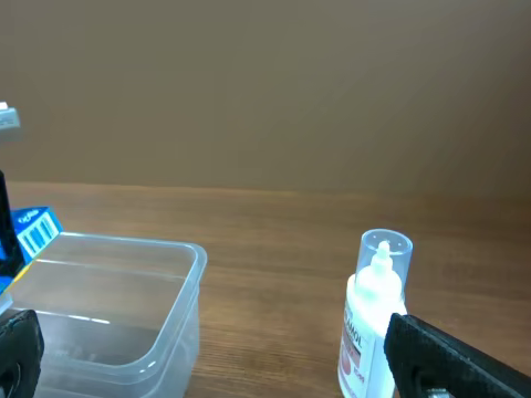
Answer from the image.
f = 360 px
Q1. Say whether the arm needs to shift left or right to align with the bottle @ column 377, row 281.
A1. Right.

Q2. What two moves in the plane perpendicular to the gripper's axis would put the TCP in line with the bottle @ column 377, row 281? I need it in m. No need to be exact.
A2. 0.10 m right / 0.07 m down.

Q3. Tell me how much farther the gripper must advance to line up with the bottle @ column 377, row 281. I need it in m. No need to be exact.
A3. 0.11 m.

